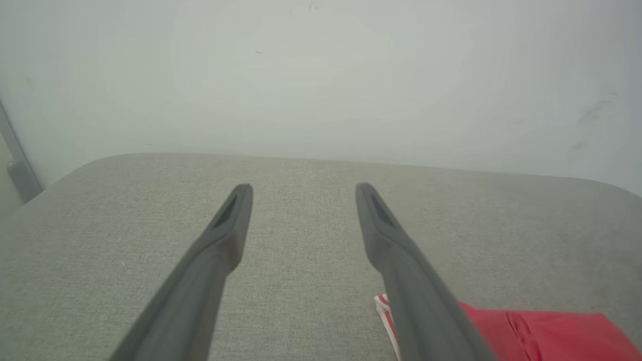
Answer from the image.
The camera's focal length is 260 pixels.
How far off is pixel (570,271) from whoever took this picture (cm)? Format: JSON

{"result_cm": 29.8}

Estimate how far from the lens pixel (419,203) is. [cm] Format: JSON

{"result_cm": 38.3}

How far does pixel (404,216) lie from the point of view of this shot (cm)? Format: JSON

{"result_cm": 35.4}

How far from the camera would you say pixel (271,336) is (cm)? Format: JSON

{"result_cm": 21.1}

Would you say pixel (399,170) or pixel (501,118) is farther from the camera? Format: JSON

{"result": "pixel (501,118)"}

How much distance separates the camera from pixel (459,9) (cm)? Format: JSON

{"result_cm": 51.8}

